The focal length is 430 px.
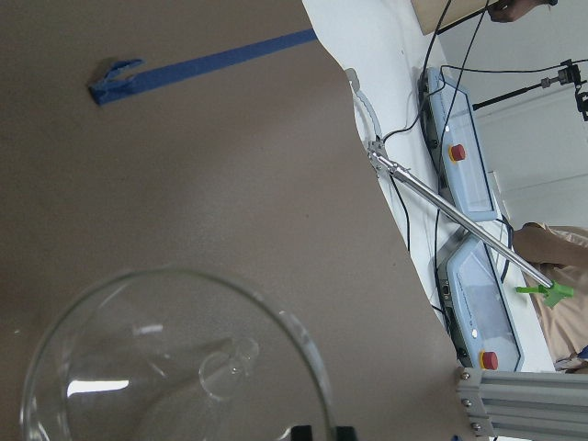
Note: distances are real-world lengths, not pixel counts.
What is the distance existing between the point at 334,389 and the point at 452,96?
0.694 metres

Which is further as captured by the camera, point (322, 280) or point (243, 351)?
point (322, 280)

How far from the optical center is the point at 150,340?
0.661ft

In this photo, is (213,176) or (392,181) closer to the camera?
(213,176)

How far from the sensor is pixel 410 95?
0.760 meters

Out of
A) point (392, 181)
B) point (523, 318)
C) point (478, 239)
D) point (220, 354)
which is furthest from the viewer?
point (523, 318)

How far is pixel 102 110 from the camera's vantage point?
203 mm

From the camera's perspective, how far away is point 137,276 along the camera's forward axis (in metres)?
0.202

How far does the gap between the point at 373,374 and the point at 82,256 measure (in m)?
0.237

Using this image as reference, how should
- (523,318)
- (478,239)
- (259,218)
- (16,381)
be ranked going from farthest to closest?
(523,318)
(478,239)
(259,218)
(16,381)

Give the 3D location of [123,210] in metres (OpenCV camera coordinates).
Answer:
(-0.081, -0.006, 0.202)

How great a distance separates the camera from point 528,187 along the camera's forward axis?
7.381 feet

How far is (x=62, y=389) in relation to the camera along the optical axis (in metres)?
0.170

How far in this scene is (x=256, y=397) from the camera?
243 mm

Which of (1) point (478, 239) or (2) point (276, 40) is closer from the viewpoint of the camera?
(2) point (276, 40)

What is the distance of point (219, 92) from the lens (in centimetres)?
26.3

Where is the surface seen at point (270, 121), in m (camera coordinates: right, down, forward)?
(-0.016, -0.070, 0.295)

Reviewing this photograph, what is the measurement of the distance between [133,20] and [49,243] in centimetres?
12.7

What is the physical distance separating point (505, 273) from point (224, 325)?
85.9 cm

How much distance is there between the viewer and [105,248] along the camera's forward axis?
0.193 metres

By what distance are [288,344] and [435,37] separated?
2.772 feet

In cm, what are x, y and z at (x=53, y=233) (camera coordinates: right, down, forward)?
(-10.0, 0.4, 17.8)

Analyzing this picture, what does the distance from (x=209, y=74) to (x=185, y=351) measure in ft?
0.527
